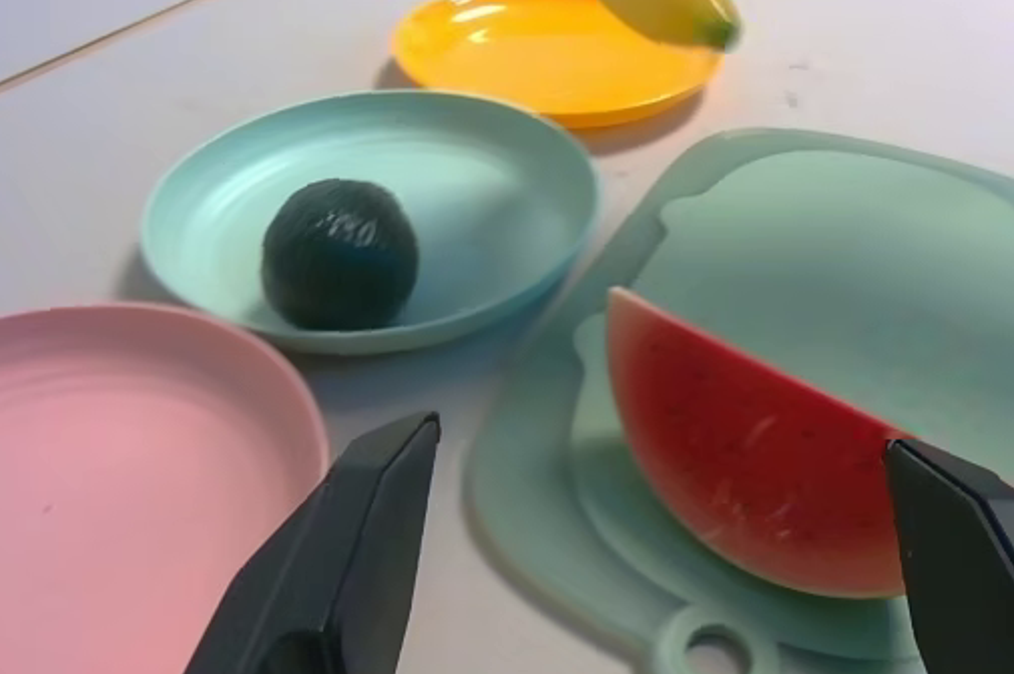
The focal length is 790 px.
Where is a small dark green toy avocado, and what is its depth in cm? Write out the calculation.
Pixel: (340, 245)
Endpoints: (264, 254), (416, 254)
Size in pixels = 416 − 264 = 152 px
True size ≈ 5.5 cm
Distance from the camera = focal length × true size / size in pixels = 790 × 5.5 / 152 = 28.6 cm
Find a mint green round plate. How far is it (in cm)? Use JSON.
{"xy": [496, 187], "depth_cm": 38.5}
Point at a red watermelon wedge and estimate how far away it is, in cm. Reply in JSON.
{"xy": [768, 466], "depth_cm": 21.0}
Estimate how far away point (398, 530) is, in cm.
10.6
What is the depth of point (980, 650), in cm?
9.3
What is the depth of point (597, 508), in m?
0.25
